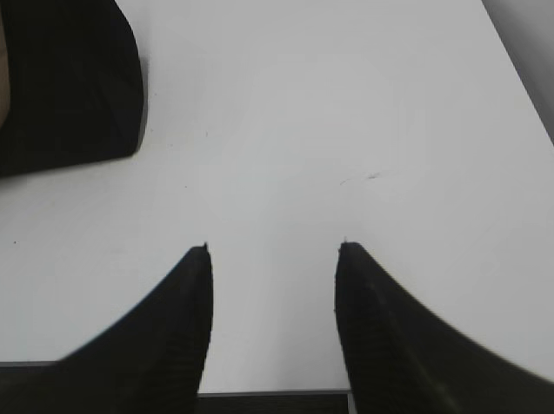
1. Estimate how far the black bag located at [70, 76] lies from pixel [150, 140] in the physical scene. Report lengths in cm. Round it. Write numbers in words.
Ten centimetres.
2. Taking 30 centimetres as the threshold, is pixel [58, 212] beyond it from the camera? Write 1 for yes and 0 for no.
1
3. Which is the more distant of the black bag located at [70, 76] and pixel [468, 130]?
Pixel [468, 130].
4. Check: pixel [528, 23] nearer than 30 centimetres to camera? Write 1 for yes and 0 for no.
0
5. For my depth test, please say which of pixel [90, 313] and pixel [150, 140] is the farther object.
Pixel [150, 140].
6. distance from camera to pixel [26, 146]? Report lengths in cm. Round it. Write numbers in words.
Thirty-seven centimetres.
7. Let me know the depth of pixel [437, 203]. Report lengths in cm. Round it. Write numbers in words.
Thirty-seven centimetres.
